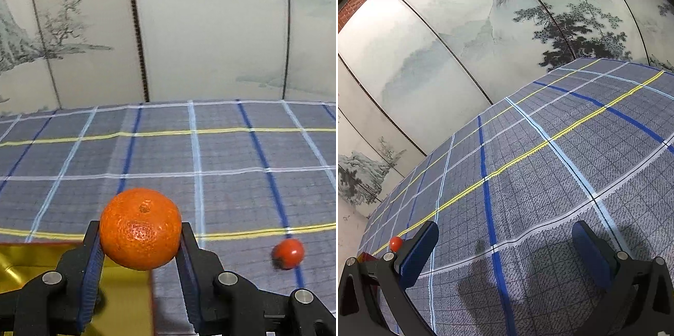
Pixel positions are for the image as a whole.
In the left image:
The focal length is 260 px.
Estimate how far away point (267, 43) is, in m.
0.714
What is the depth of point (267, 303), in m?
0.063
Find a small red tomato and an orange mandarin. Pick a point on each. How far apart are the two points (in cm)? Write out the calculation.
Small red tomato: at (288, 253), depth ≈ 21.2 cm
Orange mandarin: at (139, 228), depth ≈ 9.7 cm
Difference across the image ≈ 16.1 cm
Depth difference = 21.2 - 9.7 = 11.5 cm
Total distance = √(difference across the image² + depth difference²) = √(16.1² + 11.5²) = 19.8 cm
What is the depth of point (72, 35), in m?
0.910
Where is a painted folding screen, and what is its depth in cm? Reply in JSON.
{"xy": [180, 2], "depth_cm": 68.2}
